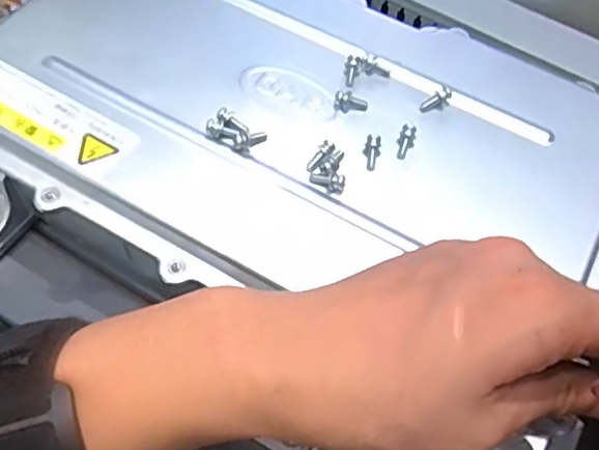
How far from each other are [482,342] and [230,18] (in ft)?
0.79

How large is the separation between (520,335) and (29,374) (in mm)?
144

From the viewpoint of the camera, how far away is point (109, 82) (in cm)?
31.7

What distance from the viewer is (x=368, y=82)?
0.32m

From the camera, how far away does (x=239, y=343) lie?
0.19 m

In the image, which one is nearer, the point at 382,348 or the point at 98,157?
the point at 382,348

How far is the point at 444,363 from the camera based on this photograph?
0.587 ft

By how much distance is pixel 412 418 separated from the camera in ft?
0.60

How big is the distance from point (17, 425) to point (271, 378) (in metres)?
0.08

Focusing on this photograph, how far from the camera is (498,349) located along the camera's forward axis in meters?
0.18

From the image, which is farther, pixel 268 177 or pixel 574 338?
pixel 268 177

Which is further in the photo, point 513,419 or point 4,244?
point 4,244

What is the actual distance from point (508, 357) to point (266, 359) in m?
0.07

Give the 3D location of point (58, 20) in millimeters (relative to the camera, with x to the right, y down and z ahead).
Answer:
(-126, -107, 333)

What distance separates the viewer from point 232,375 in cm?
18.8

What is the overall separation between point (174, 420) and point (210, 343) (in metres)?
0.03

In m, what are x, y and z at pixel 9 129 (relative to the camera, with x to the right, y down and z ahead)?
(-0.135, -0.045, 0.297)

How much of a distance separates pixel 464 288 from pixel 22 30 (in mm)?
265

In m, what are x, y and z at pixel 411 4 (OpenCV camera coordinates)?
(0.077, -0.152, 0.438)

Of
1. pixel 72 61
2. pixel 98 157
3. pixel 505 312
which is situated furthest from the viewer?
pixel 72 61

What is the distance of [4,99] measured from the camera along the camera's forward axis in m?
0.30

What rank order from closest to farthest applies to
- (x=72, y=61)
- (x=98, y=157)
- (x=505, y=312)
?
(x=505, y=312) → (x=98, y=157) → (x=72, y=61)

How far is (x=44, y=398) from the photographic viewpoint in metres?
0.19
